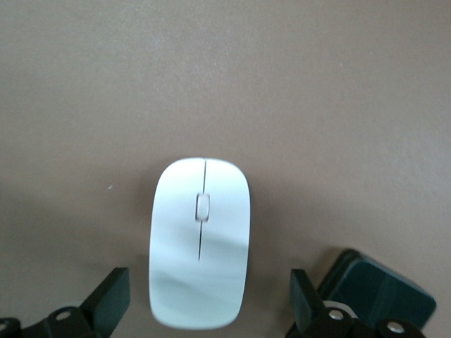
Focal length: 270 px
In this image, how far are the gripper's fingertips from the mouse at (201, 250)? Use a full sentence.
Distance from the claw tips to the mouse at (201, 250) is estimated at 16 millimetres.
